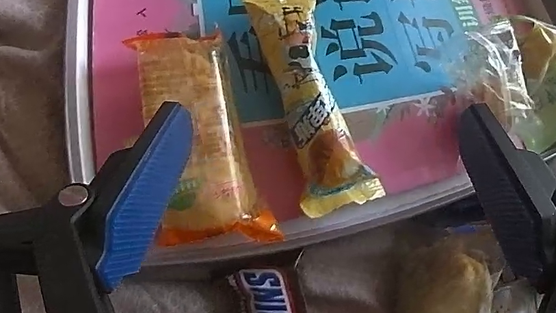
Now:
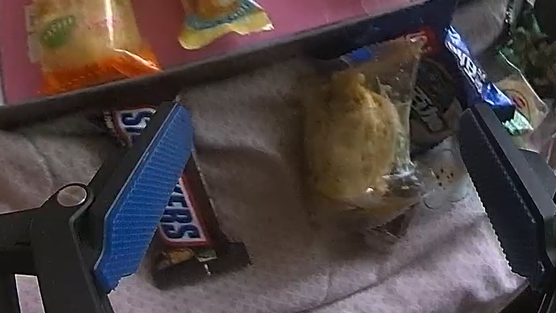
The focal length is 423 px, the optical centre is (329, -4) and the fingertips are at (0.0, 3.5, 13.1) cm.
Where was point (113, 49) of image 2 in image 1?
[240, 216]
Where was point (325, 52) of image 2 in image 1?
[429, 219]
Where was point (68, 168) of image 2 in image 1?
out of view
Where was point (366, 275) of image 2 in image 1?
out of view
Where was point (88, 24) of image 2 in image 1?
[214, 189]
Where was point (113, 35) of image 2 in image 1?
[240, 201]
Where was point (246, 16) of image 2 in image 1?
[362, 182]
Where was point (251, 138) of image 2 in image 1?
[353, 289]
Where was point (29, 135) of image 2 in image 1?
[144, 283]
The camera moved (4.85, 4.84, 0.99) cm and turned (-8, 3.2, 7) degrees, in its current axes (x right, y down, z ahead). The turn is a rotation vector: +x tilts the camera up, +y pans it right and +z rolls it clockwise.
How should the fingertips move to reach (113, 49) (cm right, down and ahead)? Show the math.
In image 1: (240, 216)
Lens distortion: too large to triangulate
Depth: about 14.6 cm
Right of the camera: about -8.3 cm
Down from the camera: about 2.0 cm
From the fingertips = (right, down, depth) - fingertips = (-8.3, 2.0, 14.6) - (0.0, 3.5, 13.1) = (-8.3, -1.5, 1.5) cm
Between the fingers? no
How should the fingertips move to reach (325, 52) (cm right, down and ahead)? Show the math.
In image 1: (429, 219)
Lens distortion: too large to triangulate
Depth: about 18.6 cm
Right of the camera = (x - centre x) * depth / focal length = (325 - 329) * 18.6 / 423 = -0.2 cm
Down from the camera = (y - centre y) * depth / focal length = (52 - (-4)) * 18.6 / 423 = 2.5 cm
From the fingertips = (right, down, depth) - fingertips = (-0.2, 2.5, 18.6) - (0.0, 3.5, 13.1) = (-0.2, -1.0, 5.5) cm
Between the fingers? no
